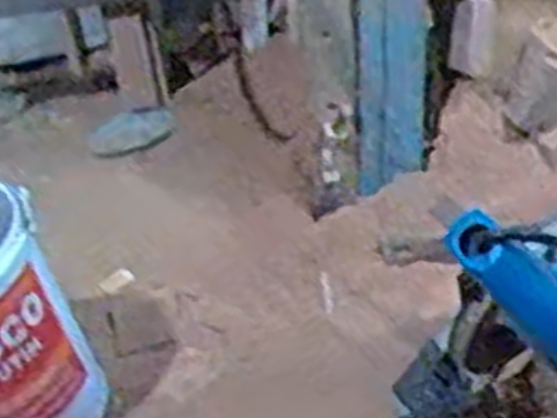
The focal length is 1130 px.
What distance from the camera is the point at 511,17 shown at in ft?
3.195

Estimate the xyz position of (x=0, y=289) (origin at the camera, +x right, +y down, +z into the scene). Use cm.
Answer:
(-20.4, 6.0, 85.9)

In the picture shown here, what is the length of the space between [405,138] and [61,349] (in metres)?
0.350

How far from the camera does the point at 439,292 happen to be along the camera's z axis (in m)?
0.960

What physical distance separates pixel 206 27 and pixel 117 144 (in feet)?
0.817

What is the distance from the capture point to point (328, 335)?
0.988m

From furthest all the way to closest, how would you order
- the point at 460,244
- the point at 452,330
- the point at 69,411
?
the point at 69,411, the point at 452,330, the point at 460,244

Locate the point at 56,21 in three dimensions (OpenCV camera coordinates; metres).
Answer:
(-0.285, -0.240, 1.545)

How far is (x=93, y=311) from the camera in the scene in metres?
1.099

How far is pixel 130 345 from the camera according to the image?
1.040m

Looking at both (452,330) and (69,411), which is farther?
(69,411)

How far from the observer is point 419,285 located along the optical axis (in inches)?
38.25

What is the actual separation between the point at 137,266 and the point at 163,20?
1.487 ft

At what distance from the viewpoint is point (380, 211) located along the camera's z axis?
101.3 centimetres

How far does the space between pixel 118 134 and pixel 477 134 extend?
55.7 centimetres

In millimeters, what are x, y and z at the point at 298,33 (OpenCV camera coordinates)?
(19, -149, 983)

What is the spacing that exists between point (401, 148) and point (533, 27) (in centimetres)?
15.5

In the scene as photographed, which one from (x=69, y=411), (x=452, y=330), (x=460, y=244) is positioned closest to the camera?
(x=460, y=244)

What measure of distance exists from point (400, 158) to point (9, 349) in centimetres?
37.3

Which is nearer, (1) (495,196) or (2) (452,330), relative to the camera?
(2) (452,330)

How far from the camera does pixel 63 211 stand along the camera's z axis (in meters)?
1.280

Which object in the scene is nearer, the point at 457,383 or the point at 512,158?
the point at 457,383

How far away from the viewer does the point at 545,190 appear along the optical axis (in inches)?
37.77
